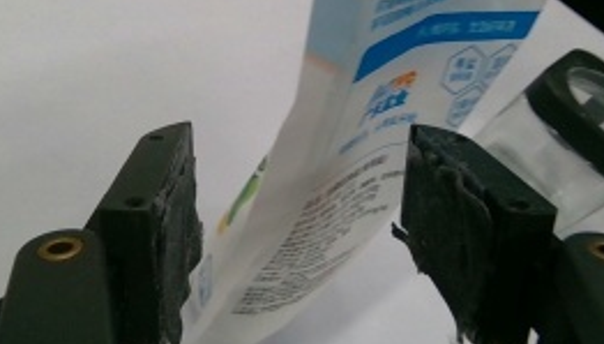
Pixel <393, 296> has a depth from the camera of 10 inches.
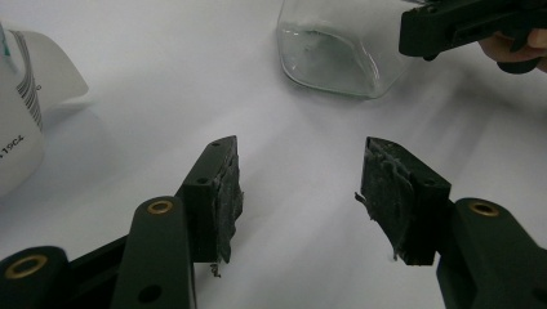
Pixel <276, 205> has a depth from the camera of 5 inches.
